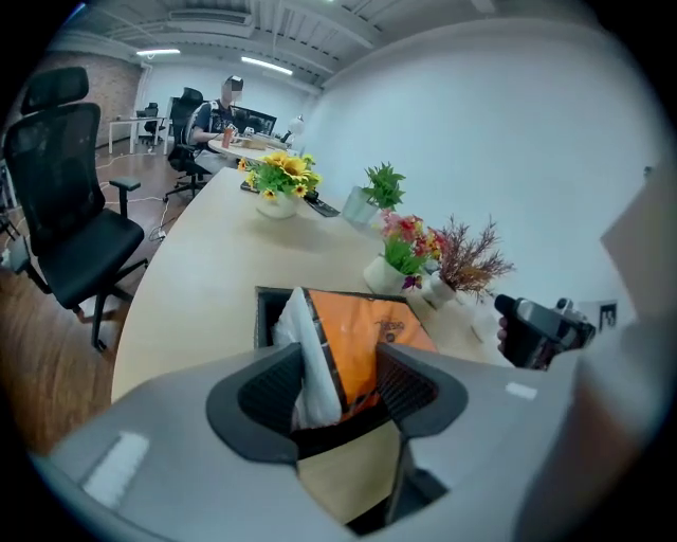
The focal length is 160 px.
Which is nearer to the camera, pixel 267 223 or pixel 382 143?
pixel 267 223

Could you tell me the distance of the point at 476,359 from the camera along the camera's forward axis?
339mm

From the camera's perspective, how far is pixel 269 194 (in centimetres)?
33.1

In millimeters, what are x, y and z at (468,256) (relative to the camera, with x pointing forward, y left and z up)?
(363, -352, 31)

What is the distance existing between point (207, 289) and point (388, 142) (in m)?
1.75

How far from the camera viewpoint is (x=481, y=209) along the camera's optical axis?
0.67m

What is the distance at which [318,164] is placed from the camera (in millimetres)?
2563

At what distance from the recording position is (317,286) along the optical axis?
303mm

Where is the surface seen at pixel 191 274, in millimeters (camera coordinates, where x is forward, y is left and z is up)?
(196, 227, -10)

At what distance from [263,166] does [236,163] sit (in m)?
1.35

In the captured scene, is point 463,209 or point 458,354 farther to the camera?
point 463,209

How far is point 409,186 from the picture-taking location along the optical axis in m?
1.08

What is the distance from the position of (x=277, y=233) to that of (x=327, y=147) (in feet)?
9.11

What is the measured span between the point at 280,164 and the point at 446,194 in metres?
0.99

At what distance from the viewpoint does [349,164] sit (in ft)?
5.82

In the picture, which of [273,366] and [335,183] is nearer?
[273,366]

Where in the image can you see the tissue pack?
[364, 340]

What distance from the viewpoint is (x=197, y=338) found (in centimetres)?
14.6
